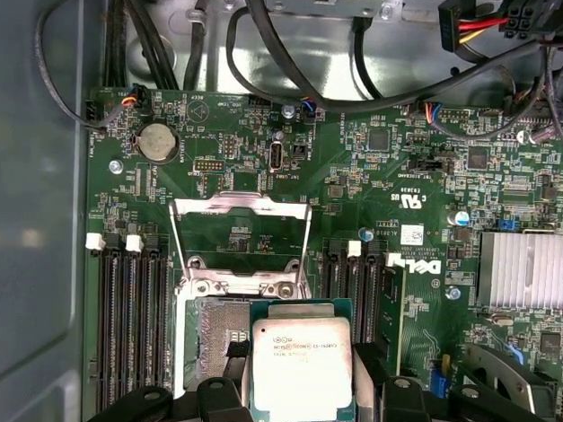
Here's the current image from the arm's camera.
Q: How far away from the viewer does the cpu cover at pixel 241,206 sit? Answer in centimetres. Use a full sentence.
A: The cpu cover at pixel 241,206 lies at roughly 19.9 cm from the camera.
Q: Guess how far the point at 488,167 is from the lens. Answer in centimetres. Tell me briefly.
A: The point at 488,167 is at a depth of 20.4 cm.
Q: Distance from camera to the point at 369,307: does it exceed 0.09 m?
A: Yes
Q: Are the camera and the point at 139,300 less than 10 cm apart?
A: No
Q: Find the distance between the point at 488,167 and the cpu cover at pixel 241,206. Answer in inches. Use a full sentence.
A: The actual distance between the point at 488,167 and the cpu cover at pixel 241,206 is close to 5.7 in.
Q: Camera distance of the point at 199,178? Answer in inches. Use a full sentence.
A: In this image, the depth of the point at 199,178 is roughly 7.8 in.
